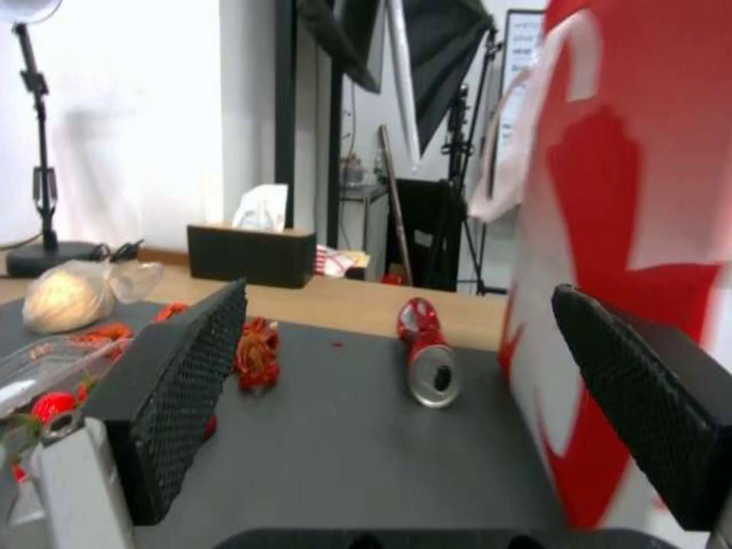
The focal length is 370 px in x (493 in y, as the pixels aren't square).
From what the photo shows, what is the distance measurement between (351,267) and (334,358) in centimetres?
79.4

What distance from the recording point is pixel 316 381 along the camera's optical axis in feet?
1.36

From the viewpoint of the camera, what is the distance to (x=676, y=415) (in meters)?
0.07

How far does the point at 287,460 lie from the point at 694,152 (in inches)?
11.74

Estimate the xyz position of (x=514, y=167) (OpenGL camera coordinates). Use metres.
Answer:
(0.093, 0.052, -0.233)

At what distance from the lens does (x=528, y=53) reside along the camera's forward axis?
87.10 inches

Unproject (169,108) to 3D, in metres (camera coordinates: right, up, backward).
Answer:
(-0.417, 0.266, -0.772)

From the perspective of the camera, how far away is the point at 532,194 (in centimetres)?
31.4

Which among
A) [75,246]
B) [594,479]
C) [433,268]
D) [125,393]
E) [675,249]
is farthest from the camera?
[433,268]

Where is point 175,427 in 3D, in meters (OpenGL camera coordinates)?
(-0.042, -0.025, -0.080)

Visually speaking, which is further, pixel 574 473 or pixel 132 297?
pixel 132 297

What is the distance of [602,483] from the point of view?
0.700 feet

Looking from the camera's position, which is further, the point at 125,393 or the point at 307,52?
the point at 307,52

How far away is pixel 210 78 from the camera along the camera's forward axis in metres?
0.75

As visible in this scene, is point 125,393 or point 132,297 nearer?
point 125,393

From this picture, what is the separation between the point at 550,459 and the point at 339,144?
1209 millimetres

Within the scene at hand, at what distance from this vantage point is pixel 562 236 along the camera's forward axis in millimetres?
262

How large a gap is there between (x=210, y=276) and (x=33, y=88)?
421mm

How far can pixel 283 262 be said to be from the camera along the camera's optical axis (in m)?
0.69

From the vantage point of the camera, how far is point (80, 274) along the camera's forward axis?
49.3cm

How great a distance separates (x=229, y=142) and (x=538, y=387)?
727 millimetres

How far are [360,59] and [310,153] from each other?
26.4 cm

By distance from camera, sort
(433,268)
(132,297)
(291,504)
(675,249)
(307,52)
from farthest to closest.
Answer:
(433,268)
(307,52)
(132,297)
(291,504)
(675,249)
